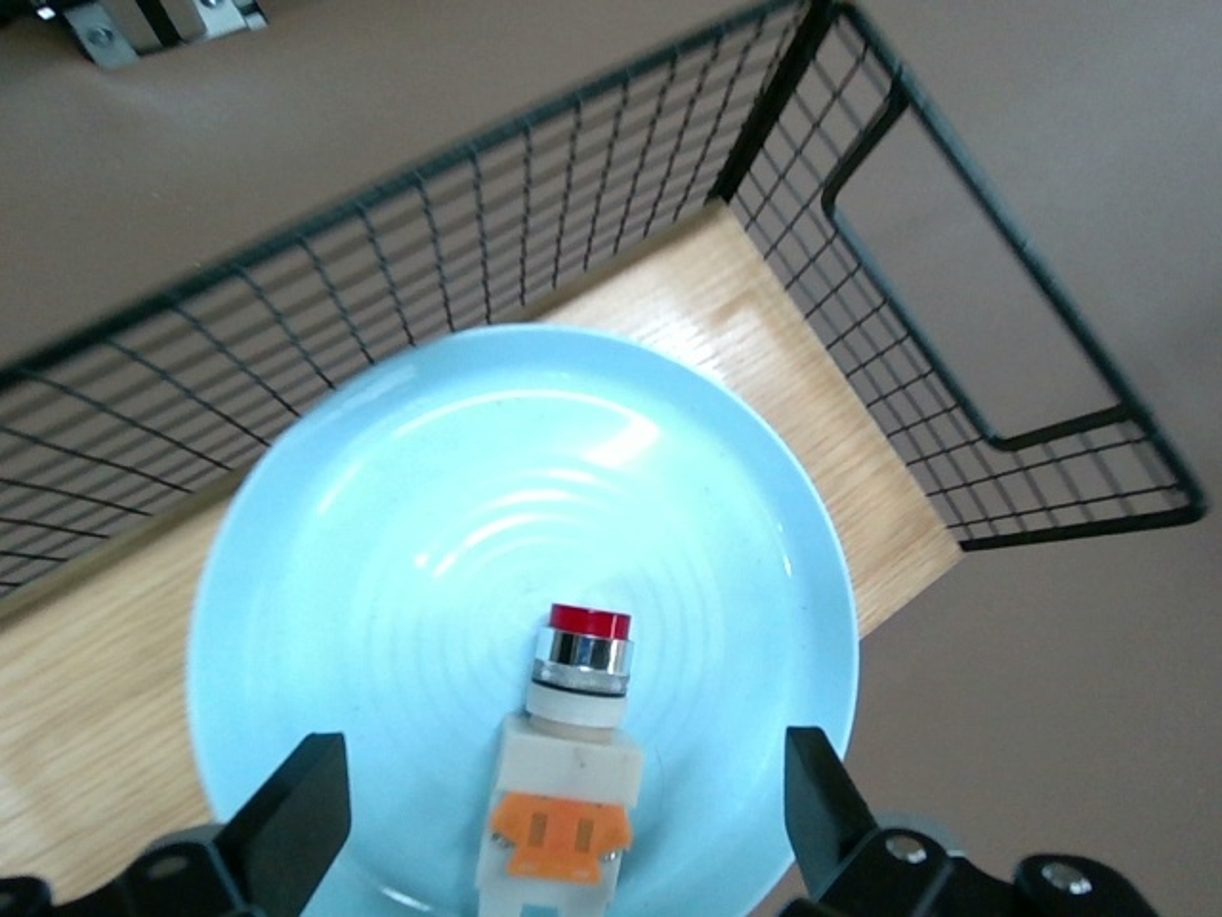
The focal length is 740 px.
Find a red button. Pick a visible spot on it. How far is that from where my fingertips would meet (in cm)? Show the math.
Where the fingertips would meet: pixel (570, 746), depth ≈ 16.4 cm
Red button: pixel (568, 767), depth ≈ 23.3 cm
Ahead = object depth - fingertip depth = 23.3 - 16.4 = 6.9 cm
Right of the fingertips ≈ -0.5 cm
Down from the fingertips ≈ 3.3 cm
Distance = √(ahead² + right² + down²) = √(6.9² + (-0.5)² + 3.3²) = 7.7 cm
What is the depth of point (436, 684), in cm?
24.1
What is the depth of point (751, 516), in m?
0.24
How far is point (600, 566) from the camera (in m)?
0.25
